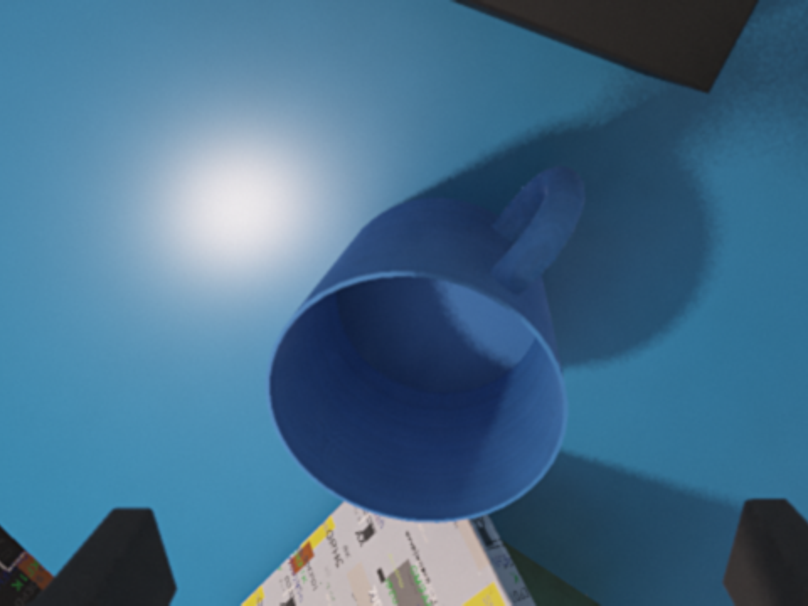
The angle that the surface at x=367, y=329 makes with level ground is 0 deg.
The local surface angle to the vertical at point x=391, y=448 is 1 deg.
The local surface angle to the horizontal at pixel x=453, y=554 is 49 deg.
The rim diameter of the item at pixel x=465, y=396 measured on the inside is 77 mm.
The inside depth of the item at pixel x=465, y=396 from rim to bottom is 63 mm.
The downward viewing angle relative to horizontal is 63 deg.
